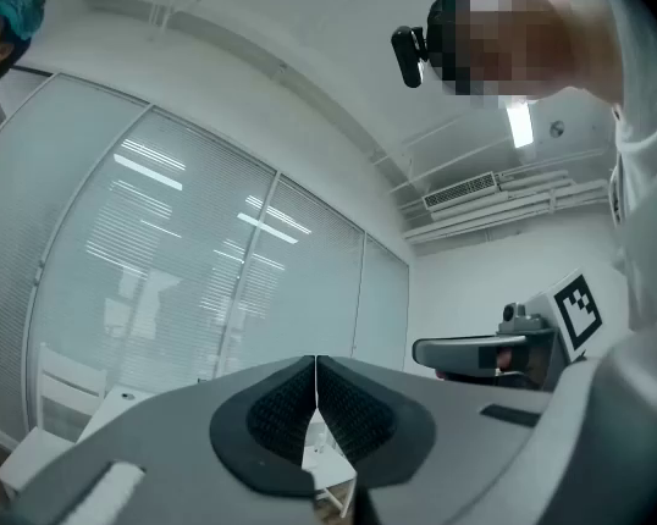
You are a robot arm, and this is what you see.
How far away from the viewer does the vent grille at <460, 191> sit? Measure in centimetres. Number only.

191.1

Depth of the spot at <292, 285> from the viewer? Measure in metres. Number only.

1.275

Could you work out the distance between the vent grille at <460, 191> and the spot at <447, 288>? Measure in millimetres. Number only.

1300

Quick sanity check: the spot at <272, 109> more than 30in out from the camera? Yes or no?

Yes.

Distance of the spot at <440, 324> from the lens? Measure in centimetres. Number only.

223.1

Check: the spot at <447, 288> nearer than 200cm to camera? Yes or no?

No.

